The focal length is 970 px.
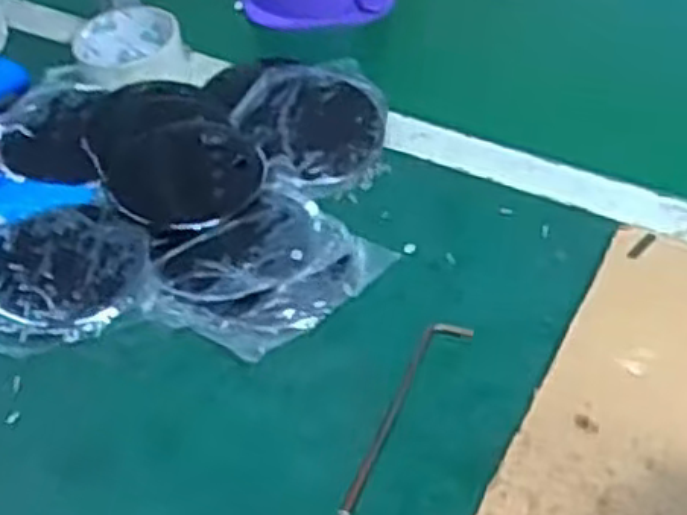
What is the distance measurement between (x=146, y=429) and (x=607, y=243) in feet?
0.99

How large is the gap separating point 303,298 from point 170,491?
0.14 metres

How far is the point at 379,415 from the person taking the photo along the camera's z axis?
53.8 centimetres

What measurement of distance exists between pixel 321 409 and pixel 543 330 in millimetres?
137

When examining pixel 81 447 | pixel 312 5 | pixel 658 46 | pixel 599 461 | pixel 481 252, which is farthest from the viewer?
pixel 658 46

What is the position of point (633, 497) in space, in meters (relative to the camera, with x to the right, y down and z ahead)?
(0.144, 0.119, 0.482)

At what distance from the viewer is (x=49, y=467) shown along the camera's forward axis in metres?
0.54

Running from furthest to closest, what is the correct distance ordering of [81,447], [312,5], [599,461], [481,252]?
[312,5] > [481,252] > [81,447] > [599,461]

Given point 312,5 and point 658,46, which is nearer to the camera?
point 312,5

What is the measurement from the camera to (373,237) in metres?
0.64

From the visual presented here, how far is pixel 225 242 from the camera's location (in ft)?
2.08

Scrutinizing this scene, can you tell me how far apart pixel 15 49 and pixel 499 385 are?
0.60m

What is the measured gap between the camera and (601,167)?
113.0 centimetres

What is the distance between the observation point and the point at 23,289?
62.2cm

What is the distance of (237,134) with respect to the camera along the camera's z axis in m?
0.71

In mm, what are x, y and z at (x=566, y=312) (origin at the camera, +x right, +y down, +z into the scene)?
(132, 32, 574)

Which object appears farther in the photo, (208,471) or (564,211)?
(564,211)

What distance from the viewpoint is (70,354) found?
0.59m

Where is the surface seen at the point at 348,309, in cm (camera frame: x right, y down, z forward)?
(0.3, 3.1, 59.6)

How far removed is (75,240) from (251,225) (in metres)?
0.12

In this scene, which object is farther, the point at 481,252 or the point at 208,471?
the point at 481,252

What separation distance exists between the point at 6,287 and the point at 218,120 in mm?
195

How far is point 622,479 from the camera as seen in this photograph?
48.9 centimetres
